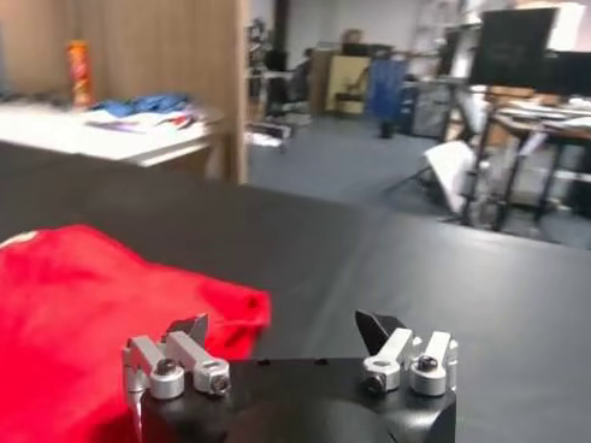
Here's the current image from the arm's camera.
Say the depth of pixel (95, 48). Answer in cm. 143
Say the depth of pixel (486, 51). Answer in cm. 189
distance camera pixel (223, 78)
Answer in cm. 144
